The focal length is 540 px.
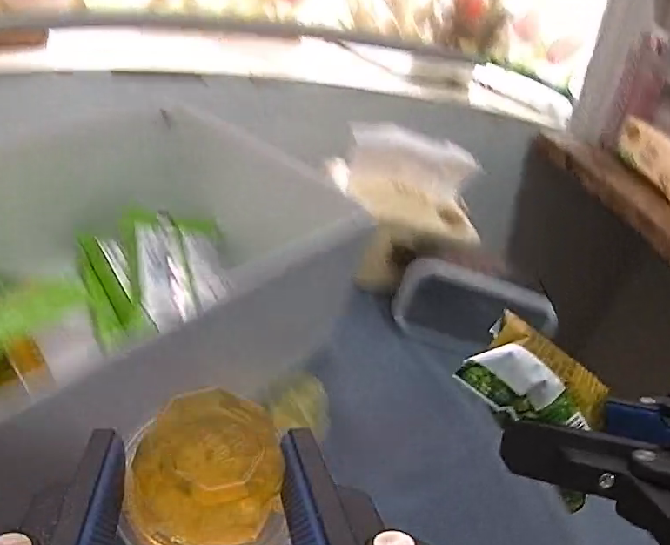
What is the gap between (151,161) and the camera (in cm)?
42.0

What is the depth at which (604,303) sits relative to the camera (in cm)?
129.9

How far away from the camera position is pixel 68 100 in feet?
1.433

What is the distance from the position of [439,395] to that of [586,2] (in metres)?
0.670

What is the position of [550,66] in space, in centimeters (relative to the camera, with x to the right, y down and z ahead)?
(34.9, -31.4, 74.5)

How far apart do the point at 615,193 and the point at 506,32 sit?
0.260 m

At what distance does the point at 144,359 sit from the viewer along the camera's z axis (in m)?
0.205

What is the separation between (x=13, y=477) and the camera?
6.64 inches

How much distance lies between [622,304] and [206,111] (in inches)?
48.34

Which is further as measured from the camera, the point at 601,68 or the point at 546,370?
the point at 601,68

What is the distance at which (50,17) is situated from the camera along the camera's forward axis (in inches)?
14.43

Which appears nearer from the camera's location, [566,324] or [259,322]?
[259,322]

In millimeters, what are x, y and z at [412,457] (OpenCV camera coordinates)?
(56, 122, 345)

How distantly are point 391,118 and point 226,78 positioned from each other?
0.216 metres

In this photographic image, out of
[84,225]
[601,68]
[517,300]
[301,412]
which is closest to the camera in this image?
[301,412]

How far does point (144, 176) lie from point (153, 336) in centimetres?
25.6

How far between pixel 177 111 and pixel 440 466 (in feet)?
1.099

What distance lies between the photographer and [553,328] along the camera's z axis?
1.429ft

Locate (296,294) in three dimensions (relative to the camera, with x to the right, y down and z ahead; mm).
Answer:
(-22, 12, 299)

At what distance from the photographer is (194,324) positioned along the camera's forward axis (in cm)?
22.4

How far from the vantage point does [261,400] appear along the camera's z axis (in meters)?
0.346

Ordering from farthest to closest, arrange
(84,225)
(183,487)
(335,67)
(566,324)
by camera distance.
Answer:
(566,324), (335,67), (84,225), (183,487)

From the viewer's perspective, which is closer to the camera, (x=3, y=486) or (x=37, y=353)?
(x=3, y=486)
